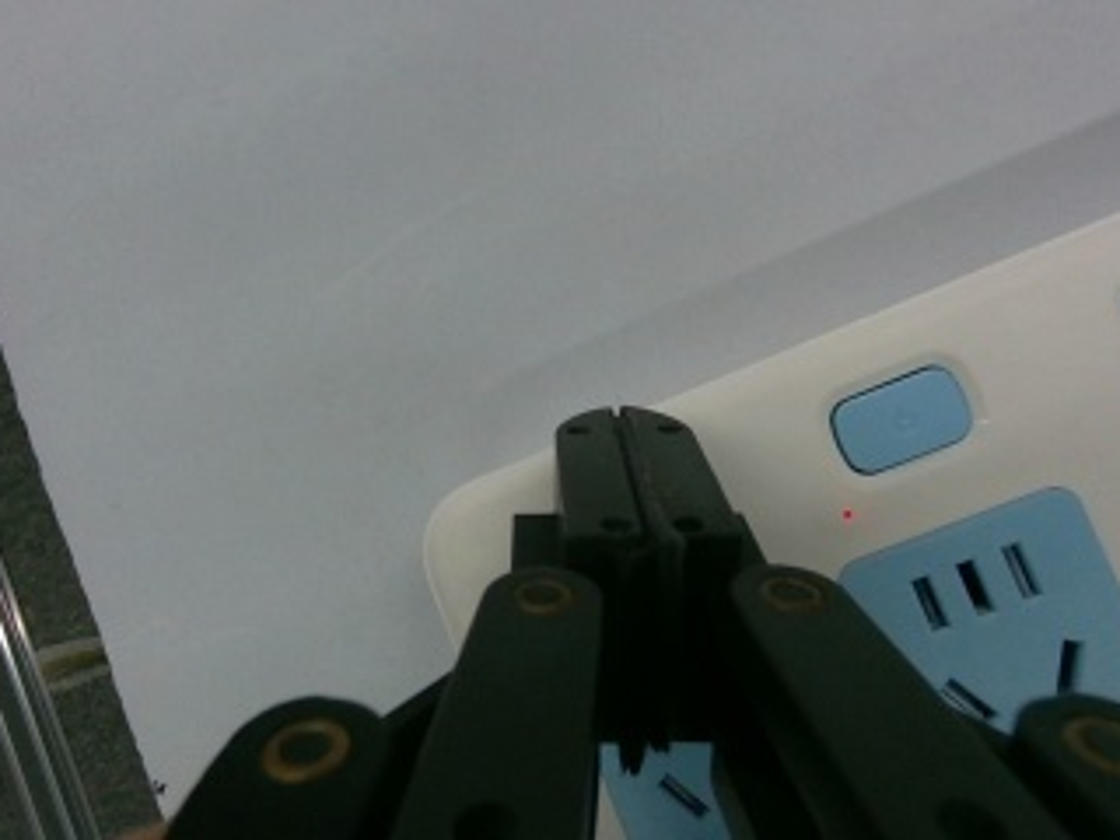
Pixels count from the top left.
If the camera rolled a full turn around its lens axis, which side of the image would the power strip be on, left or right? Right
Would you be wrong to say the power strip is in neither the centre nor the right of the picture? Yes
